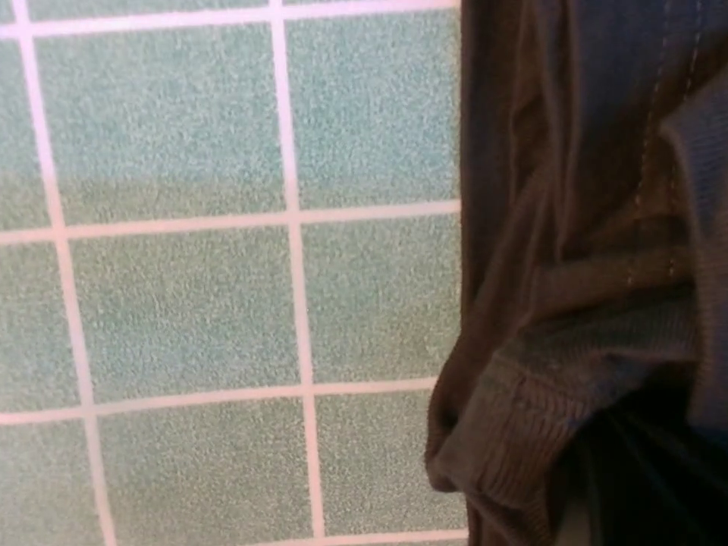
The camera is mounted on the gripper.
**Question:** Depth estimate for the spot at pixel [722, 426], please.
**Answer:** The camera sees the spot at pixel [722, 426] at a depth of 0.108 metres.

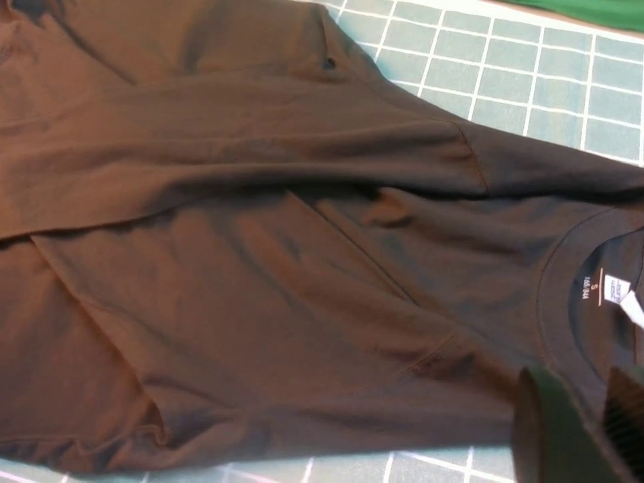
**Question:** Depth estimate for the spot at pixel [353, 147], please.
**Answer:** The camera sees the spot at pixel [353, 147] at a depth of 0.508 metres.

